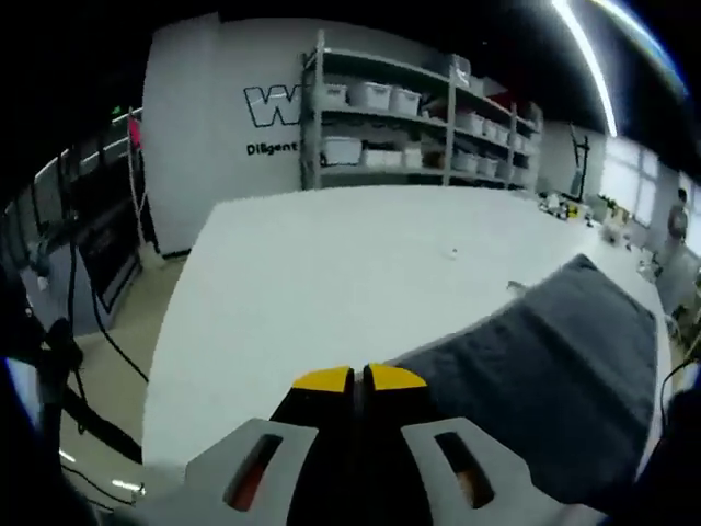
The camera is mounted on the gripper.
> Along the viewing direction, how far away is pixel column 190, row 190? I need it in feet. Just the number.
5.8
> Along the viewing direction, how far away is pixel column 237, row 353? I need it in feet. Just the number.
0.7
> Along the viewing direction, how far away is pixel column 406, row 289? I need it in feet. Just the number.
1.0
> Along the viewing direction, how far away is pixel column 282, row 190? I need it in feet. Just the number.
7.3
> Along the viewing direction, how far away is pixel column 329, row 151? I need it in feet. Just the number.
6.4
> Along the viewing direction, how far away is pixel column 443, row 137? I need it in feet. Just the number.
8.4
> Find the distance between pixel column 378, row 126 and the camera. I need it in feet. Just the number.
7.6
